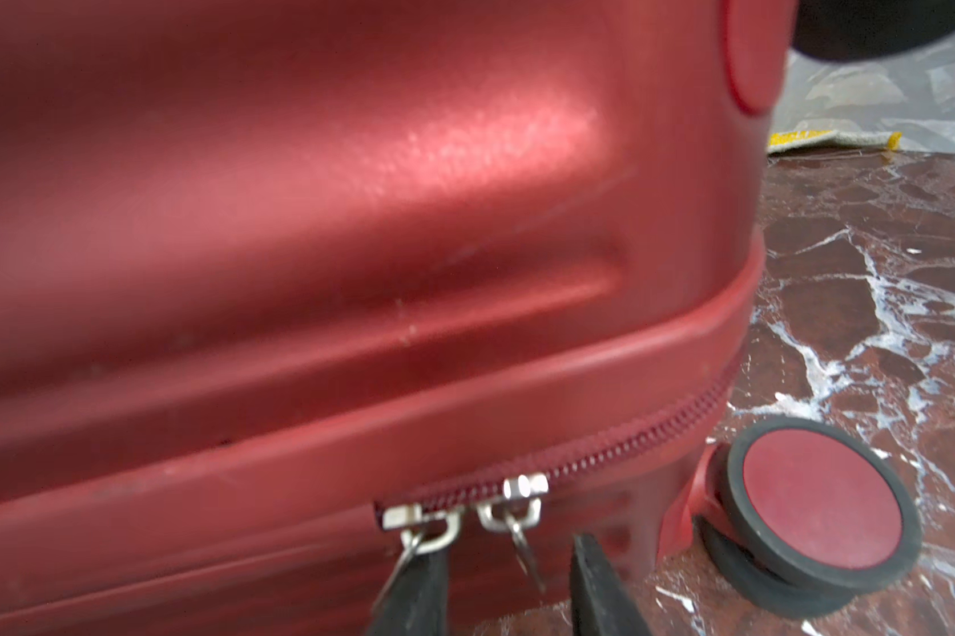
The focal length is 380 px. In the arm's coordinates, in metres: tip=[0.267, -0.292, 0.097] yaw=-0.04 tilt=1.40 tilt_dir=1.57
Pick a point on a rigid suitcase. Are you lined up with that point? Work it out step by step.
Rigid suitcase: at (318, 235)
Going straight down, the gripper lands at: (509, 554)
Offset right in the picture ≈ -0.011 m
Offset up in the picture ≈ 0.006 m
Picture right, in the arm's axes = (cos(yaw), sin(yaw)) = (cos(-0.04), sin(-0.04)) = (0.999, -0.040)
Picture up, in the arm's axes = (-sin(yaw), cos(yaw)) = (0.040, 0.999)
Move = offset right * picture right + offset up * picture up = -0.011 * (0.999, -0.040) + 0.006 * (0.040, 0.999) = (-0.011, 0.006) m
New position = tip + move = (0.267, -0.292) + (-0.011, 0.006) = (0.256, -0.286) m
Distance to move = sqrt((-0.011)^2 + 0.006^2) = 0.013 m
Lined up (within 0.02 m)? 0.013 < 0.02, so yes
